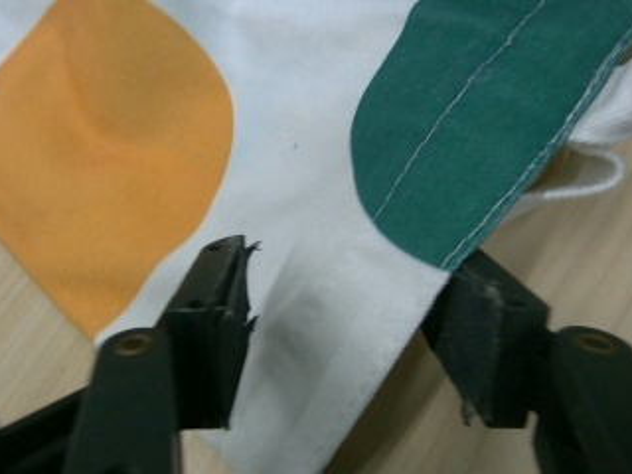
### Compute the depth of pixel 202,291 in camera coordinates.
about 0.079 m

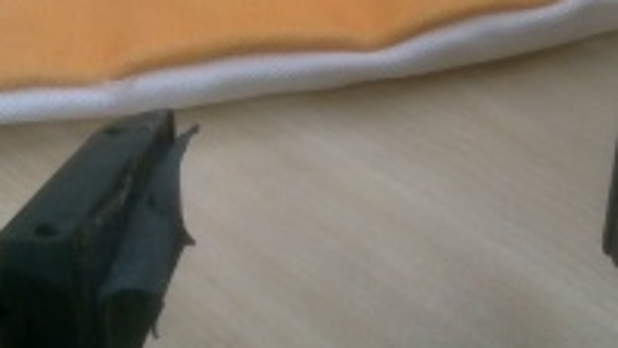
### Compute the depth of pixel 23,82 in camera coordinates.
about 0.170 m

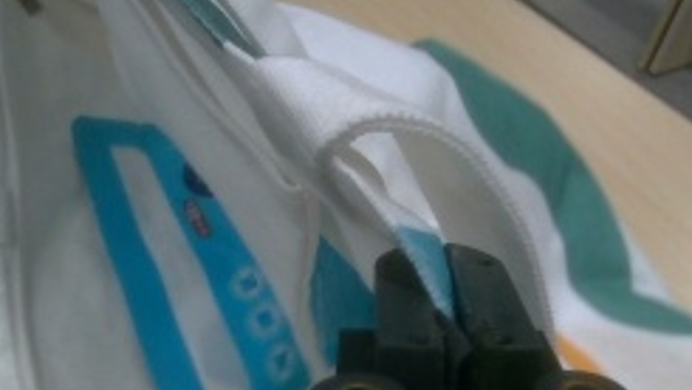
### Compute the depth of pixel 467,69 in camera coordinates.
about 0.545 m

